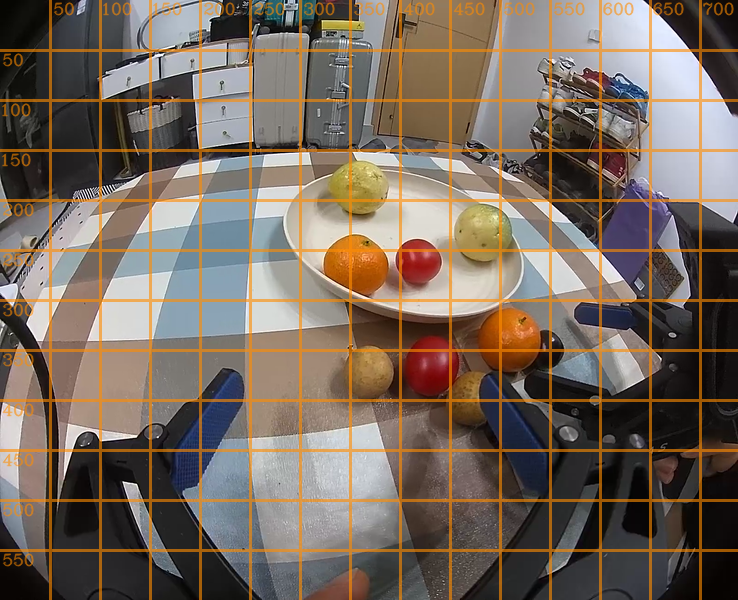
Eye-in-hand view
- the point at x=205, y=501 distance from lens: 3.9 inches
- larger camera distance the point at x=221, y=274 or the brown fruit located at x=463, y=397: the point at x=221, y=274
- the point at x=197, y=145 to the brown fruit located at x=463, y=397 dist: 82.8 inches
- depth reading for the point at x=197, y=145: 60.1 inches
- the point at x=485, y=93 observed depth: 80.0 inches
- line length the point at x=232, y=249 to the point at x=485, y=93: 113.2 inches
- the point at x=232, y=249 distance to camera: 9.3 inches
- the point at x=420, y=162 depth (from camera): 17.7 inches
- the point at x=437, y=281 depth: 9.2 inches
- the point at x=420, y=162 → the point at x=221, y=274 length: 15.0 inches
